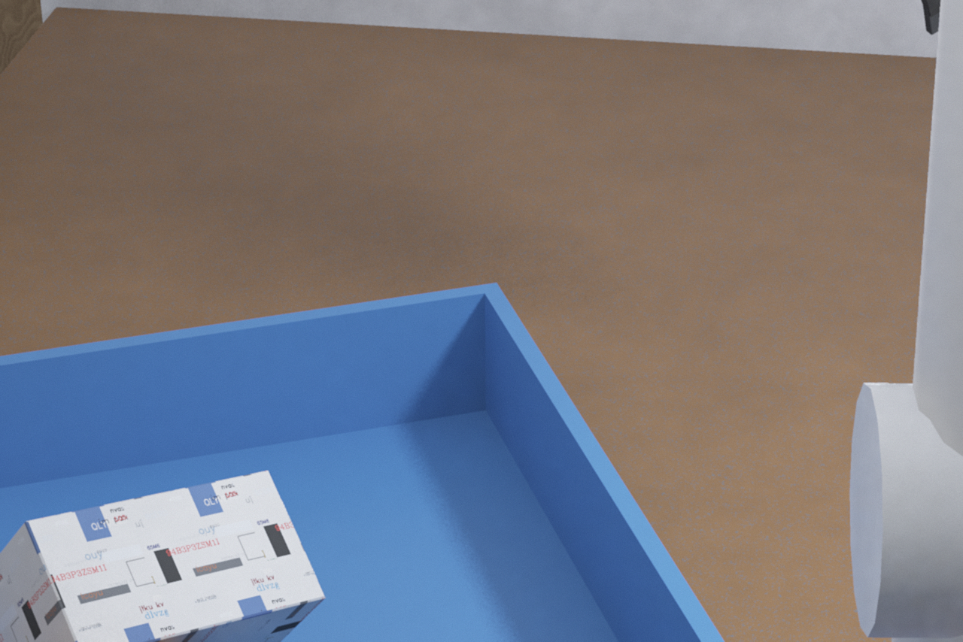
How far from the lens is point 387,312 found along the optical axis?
130.8cm

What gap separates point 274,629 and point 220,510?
0.197 ft

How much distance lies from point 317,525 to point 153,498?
0.194 metres

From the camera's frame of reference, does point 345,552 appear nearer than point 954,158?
No

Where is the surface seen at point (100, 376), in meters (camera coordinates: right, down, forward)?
(-0.194, 0.028, 1.277)

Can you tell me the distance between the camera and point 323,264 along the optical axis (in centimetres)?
150.8

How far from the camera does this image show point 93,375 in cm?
127.6

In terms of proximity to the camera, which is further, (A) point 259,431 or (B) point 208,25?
(B) point 208,25

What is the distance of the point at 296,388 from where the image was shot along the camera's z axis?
4.312ft

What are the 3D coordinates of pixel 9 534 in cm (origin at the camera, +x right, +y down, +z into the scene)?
(-23.6, 10.7, 125.5)

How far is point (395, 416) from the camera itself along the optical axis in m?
1.340

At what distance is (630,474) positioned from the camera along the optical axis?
130.4 cm

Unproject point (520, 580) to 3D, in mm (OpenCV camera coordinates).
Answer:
(19, 126, 1216)

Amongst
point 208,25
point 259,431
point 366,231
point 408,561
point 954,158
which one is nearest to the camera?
point 954,158

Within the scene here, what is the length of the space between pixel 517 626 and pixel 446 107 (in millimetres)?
597

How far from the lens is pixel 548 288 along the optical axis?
148.1cm

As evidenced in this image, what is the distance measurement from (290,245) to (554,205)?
17.0 cm

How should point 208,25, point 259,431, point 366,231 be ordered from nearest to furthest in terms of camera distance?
point 259,431 < point 366,231 < point 208,25

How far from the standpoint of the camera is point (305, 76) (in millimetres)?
1753

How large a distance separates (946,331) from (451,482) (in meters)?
0.436

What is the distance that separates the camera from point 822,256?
4.962 ft

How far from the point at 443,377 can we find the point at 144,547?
0.309m

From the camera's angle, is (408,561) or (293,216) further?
(293,216)
